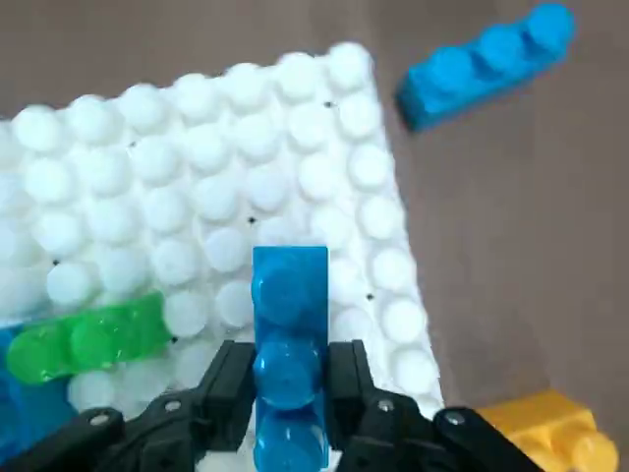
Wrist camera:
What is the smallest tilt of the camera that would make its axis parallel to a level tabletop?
roughly 87 deg
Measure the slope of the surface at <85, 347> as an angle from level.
roughly 2 deg
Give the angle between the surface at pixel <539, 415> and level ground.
roughly 89 deg
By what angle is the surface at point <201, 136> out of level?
roughly 4 deg
